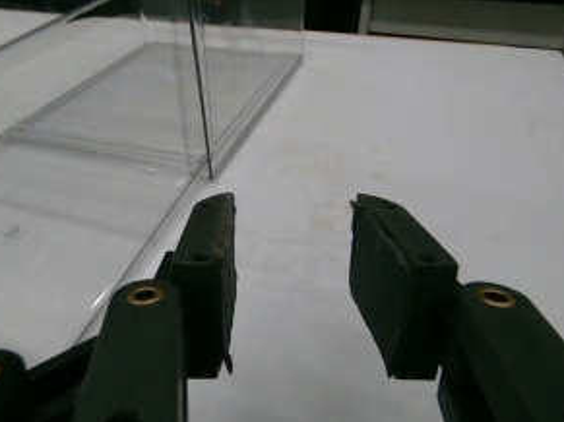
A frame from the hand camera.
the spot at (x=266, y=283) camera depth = 0.18 m
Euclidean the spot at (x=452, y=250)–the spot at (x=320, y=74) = 0.21 m
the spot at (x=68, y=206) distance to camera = 0.22 m
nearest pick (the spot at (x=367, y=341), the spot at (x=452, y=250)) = the spot at (x=367, y=341)
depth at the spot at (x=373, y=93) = 0.32 m
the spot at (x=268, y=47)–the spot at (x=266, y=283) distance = 0.17 m
